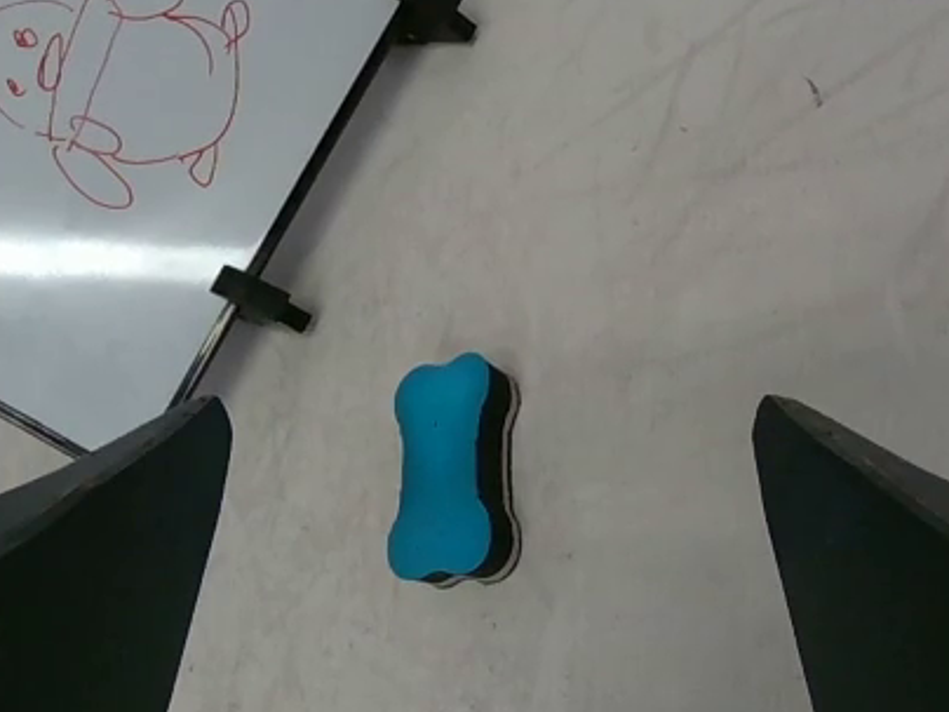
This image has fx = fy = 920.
Q1. Would the blue eraser have a bigger row number than the reddish doodle in an image array where row 0 is the top?
A1. yes

Q2. To make space for a caption beside the reddish doodle, away from the blue eraser, should the image be padded on the right or left edge?
A2. left

Q3. When adding a border on one side to centre the reddish doodle, which side gets the border, right or left?
A3. left

Q4. In a Cartesian frame with y pointing up over the image, would subtracting the y of the reddish doodle from the y of the blue eraser give a negative or positive number?
A4. negative

